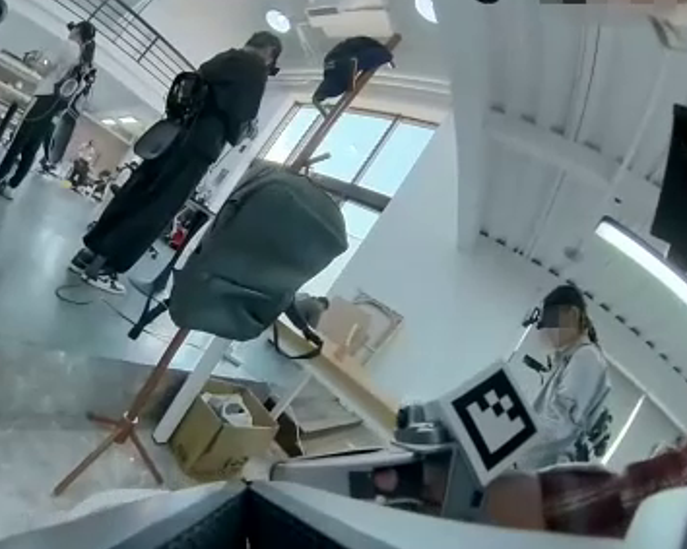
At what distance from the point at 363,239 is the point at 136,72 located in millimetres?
5411

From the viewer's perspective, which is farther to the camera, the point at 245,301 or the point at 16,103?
the point at 16,103

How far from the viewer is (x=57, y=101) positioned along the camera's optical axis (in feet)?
4.81

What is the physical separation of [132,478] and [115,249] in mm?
1137

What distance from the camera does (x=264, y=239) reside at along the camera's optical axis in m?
0.60

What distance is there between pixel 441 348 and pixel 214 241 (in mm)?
3529

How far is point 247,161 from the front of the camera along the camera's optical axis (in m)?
5.90

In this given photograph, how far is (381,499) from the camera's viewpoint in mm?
161

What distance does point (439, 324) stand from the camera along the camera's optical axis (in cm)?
374.5

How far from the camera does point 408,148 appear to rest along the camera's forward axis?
5.27 m

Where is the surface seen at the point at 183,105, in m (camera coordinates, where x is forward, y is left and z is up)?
(1.217, 0.693, 0.852)

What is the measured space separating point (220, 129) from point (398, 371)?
3.26 m

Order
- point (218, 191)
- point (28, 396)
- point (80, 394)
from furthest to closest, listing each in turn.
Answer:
point (218, 191), point (80, 394), point (28, 396)

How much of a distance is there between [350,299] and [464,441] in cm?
401.7

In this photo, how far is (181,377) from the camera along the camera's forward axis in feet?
3.54

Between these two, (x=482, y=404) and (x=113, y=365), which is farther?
(x=113, y=365)

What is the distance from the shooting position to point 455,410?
0.18m

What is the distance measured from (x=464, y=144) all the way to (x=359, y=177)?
9.735ft

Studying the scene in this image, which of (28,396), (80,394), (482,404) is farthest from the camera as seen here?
(80,394)

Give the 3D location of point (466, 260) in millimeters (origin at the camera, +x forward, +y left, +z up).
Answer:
(3964, -1594, 203)

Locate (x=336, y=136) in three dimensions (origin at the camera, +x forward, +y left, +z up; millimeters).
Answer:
(5914, 34, 2742)

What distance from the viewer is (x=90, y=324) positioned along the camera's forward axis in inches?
33.51

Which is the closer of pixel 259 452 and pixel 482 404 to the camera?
pixel 482 404
